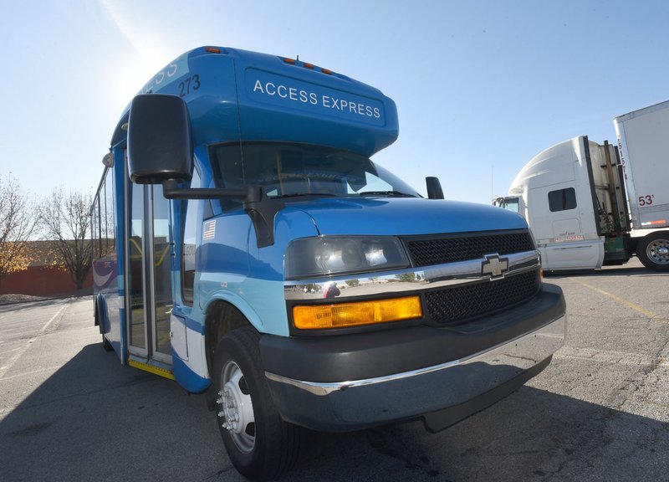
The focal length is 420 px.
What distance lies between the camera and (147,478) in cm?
246

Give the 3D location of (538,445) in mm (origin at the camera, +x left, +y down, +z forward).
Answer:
(-1165, 1170, 2393)

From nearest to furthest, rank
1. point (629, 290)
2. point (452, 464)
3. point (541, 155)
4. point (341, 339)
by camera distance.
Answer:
point (341, 339), point (452, 464), point (629, 290), point (541, 155)

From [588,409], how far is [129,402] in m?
3.84

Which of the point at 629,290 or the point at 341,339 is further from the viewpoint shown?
the point at 629,290

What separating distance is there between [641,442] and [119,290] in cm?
462

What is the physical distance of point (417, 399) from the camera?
72.1 inches

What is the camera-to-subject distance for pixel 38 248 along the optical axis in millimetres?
34938

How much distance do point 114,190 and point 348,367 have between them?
382 cm

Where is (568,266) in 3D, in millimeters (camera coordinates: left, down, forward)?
(-6416, 700, 11477)

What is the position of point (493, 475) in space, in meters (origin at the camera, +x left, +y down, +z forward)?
(-0.81, 1.19, 2.12)

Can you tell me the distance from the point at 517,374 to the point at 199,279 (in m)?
2.02

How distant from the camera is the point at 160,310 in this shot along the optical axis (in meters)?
3.87

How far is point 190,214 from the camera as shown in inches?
120

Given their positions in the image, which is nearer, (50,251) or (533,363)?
(533,363)

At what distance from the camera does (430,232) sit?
218 cm

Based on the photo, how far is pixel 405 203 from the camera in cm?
248

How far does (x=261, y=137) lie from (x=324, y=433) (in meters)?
2.13

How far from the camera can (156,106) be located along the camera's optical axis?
2.20 meters

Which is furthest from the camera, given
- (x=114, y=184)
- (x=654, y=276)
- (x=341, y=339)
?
(x=654, y=276)

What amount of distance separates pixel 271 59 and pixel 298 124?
537 millimetres

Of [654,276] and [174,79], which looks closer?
[174,79]

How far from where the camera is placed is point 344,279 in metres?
1.92
